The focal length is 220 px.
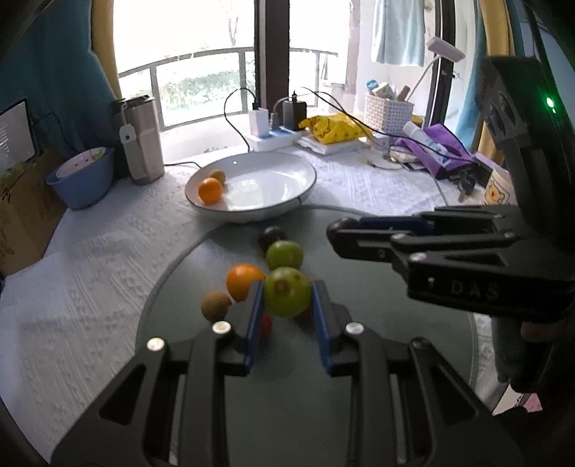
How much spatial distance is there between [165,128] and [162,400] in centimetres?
200.3

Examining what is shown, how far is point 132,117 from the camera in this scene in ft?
0.845

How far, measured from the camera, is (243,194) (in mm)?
297

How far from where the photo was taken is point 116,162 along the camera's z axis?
334 millimetres

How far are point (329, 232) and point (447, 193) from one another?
1.034 ft

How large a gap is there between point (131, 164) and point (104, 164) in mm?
62

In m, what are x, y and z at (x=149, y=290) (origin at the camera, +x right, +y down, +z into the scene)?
(-0.135, 0.058, 0.183)

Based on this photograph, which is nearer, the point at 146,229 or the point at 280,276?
the point at 280,276

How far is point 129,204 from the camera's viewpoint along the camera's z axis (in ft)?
0.973

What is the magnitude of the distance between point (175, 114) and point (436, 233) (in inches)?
79.04

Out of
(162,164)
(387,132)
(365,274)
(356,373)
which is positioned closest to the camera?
(356,373)

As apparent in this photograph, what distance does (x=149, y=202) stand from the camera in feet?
0.981

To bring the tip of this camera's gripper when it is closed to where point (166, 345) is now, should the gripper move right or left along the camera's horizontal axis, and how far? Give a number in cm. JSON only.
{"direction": "left", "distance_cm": 4.4}

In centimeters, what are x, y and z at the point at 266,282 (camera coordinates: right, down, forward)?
(-1.1, 2.7, 11.9)

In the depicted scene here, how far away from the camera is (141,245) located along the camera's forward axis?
0.751ft

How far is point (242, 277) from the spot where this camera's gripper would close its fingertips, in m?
0.047

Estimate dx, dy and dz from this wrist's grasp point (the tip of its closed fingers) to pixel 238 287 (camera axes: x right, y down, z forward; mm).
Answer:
(-35, 7, 31)

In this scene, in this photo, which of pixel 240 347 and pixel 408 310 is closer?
pixel 240 347

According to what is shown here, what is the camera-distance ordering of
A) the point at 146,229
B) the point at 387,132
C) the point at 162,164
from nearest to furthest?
the point at 146,229, the point at 162,164, the point at 387,132

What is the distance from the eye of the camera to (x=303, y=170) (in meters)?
0.315

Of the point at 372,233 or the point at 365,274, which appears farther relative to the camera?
the point at 365,274

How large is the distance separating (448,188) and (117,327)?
531mm

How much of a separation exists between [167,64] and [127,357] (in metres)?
1.978

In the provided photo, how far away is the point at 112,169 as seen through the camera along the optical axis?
314 mm

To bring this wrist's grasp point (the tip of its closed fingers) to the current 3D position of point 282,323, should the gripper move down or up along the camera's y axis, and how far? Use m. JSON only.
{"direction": "down", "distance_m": 0.038}

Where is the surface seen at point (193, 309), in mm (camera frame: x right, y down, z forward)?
(-80, 67, 171)

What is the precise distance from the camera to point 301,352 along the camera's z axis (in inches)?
5.74
